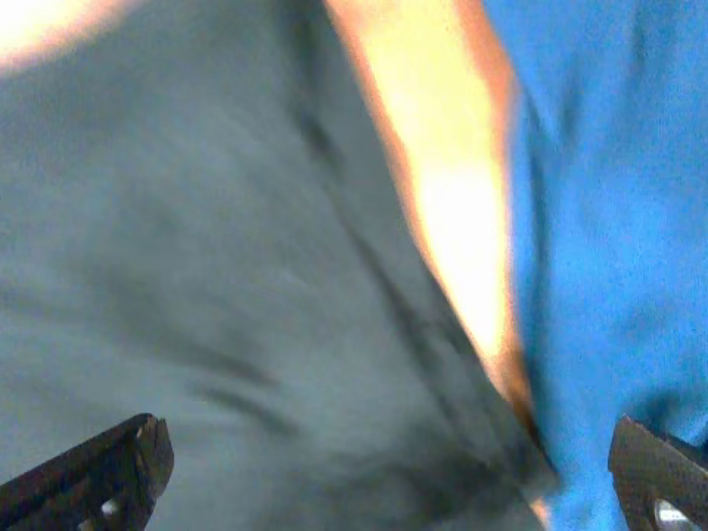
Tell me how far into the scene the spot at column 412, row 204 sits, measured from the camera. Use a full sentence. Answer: The spot at column 412, row 204 appears at a camera distance of 0.210 meters.
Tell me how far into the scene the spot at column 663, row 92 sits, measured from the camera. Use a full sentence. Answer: The spot at column 663, row 92 appears at a camera distance of 0.183 meters.
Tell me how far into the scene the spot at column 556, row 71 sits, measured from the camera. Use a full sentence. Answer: The spot at column 556, row 71 appears at a camera distance of 0.195 meters.
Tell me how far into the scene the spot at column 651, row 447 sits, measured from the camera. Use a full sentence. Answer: The spot at column 651, row 447 appears at a camera distance of 0.079 meters.
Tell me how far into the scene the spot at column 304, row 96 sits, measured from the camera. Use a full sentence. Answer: The spot at column 304, row 96 appears at a camera distance of 0.218 meters.
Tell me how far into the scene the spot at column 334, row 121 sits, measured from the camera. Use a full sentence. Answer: The spot at column 334, row 121 appears at a camera distance of 0.216 meters.
